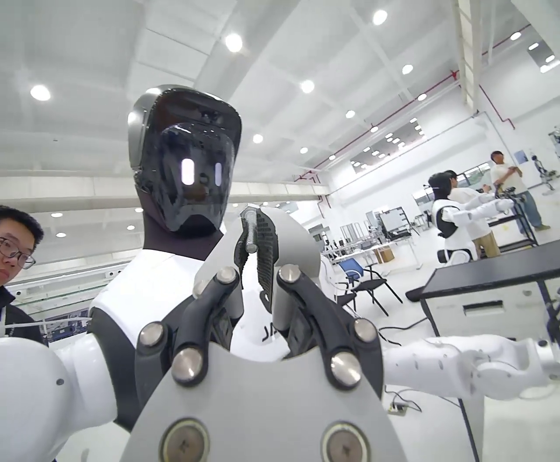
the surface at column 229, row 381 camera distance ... 6cm
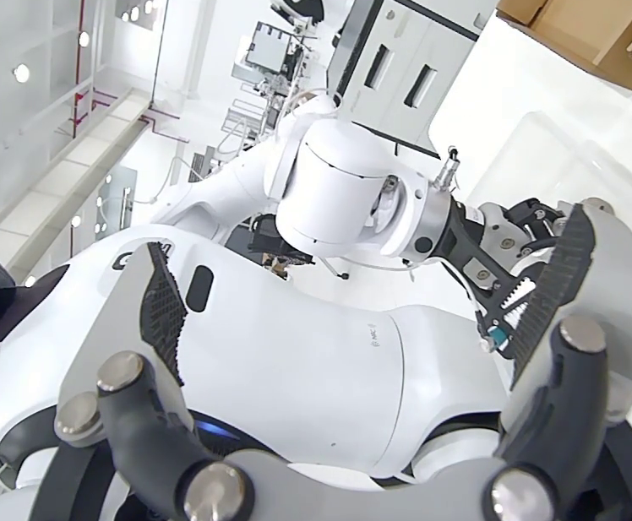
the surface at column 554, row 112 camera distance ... 51cm
